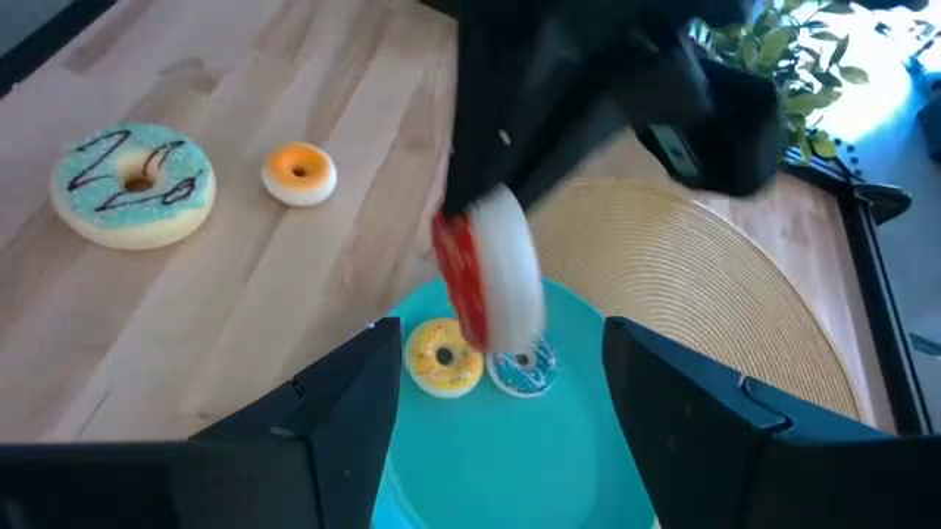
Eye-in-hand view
With 7 centimetres more along my pointing direction, would I still be short of the yellow donut at (440, 357)?
yes
Does the yellow donut at (440, 357) appear on the right-hand side relative to the gripper?
no
